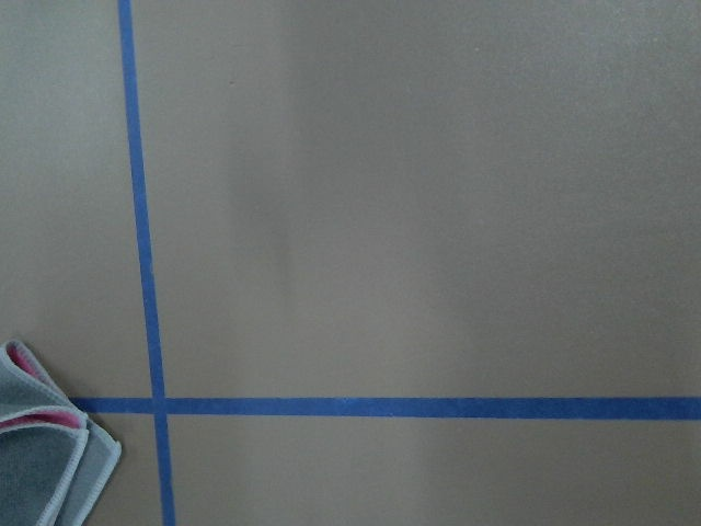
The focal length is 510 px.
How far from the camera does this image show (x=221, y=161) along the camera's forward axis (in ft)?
0.97

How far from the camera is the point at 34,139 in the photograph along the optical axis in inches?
13.85

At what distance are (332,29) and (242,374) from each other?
0.649 ft

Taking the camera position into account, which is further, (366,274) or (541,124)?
(366,274)

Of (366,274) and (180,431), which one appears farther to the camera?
(180,431)

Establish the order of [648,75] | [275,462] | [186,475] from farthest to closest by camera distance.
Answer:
[186,475], [275,462], [648,75]

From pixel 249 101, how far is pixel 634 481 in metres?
0.27

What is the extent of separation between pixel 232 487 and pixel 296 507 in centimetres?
4.1

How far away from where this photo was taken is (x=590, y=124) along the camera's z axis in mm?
226

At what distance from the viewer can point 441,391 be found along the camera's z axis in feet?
0.82

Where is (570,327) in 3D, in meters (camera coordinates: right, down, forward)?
(0.100, 0.030, 0.230)

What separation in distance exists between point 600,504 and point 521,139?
0.17 m

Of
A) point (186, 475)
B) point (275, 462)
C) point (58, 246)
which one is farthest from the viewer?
point (58, 246)

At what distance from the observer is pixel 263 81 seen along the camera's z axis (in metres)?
0.29

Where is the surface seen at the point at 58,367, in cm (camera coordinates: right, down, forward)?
(-19.9, 7.3, 34.4)

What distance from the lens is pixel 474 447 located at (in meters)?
0.25

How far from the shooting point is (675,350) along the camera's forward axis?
21.5cm

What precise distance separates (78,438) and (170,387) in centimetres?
8.2

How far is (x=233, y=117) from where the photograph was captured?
0.963 feet

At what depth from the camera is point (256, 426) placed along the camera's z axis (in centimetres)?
28.8

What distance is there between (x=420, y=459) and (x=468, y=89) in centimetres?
18.5

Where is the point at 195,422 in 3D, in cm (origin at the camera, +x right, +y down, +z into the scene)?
(-9.3, 9.7, 30.3)

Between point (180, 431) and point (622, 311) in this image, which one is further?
point (180, 431)
